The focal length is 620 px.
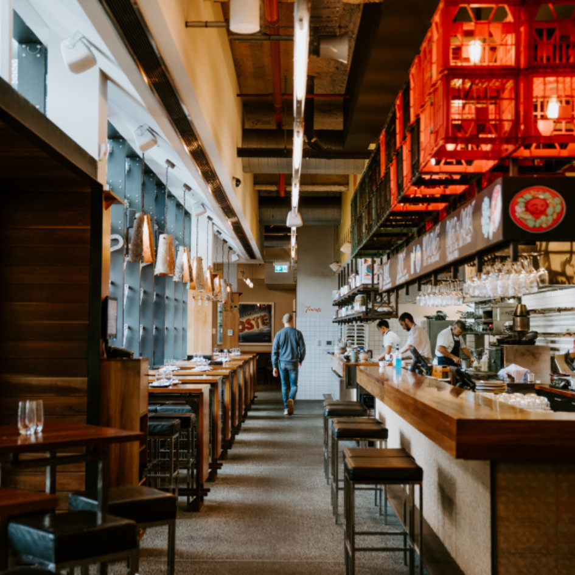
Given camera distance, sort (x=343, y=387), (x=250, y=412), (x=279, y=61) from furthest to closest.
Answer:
1. (x=250, y=412)
2. (x=343, y=387)
3. (x=279, y=61)

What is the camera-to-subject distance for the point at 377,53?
16.6 ft

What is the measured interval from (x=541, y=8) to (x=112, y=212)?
16.1 feet

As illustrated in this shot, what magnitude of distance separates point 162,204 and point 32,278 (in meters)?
5.87

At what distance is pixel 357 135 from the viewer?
7.50m

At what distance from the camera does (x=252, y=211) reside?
39.5ft

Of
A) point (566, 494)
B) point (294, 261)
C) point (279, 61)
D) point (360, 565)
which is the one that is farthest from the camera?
point (294, 261)

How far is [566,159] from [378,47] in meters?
1.87

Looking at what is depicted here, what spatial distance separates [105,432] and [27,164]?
1.87m

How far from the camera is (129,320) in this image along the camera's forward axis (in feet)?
28.4

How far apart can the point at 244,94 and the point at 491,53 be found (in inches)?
172

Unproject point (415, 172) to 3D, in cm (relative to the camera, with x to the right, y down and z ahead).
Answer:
(92, -82, 448)

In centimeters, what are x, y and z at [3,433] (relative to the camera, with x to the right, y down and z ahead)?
(-127, 65, 279)

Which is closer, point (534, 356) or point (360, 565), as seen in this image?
point (360, 565)

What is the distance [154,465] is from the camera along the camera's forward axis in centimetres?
615

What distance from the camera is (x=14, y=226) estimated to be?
14.2 ft

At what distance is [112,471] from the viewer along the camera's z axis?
416 cm

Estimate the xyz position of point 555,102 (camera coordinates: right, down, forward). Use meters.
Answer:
(1.49, -1.03, 3.47)

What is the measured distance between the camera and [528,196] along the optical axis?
10.6 feet

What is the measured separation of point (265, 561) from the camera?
400 cm

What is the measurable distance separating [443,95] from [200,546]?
330cm

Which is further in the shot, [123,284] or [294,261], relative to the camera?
[294,261]

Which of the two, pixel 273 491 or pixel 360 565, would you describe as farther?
pixel 273 491
